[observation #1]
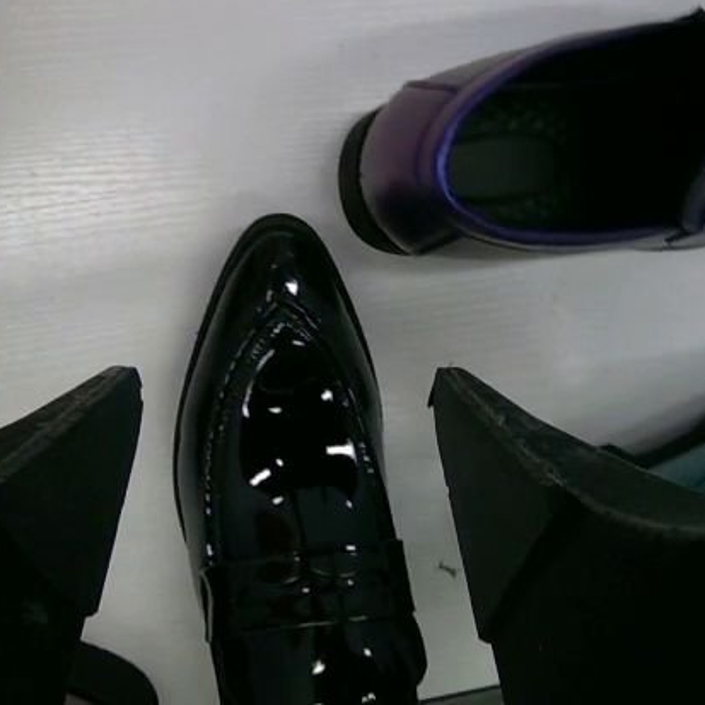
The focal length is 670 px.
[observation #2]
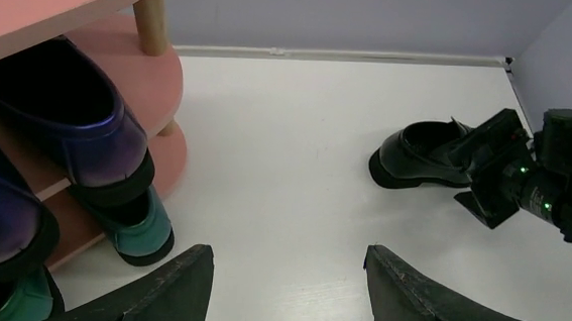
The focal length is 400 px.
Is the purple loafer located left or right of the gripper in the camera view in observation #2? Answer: left
